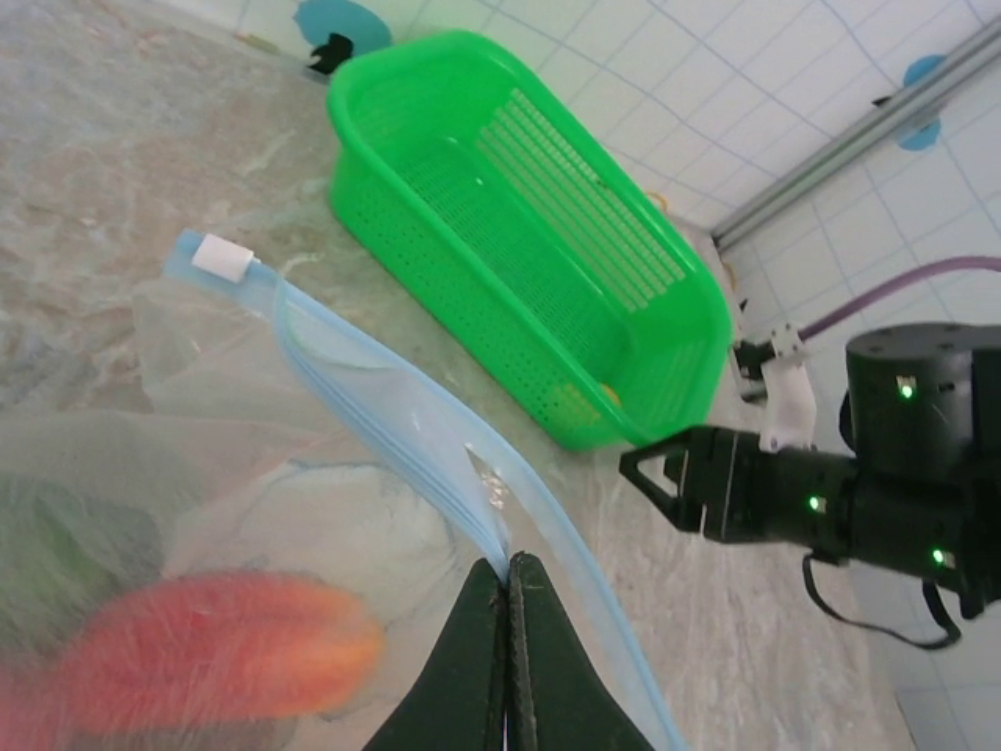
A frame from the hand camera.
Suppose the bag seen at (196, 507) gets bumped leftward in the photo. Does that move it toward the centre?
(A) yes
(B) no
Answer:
(B)
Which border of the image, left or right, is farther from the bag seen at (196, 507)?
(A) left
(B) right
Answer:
(B)
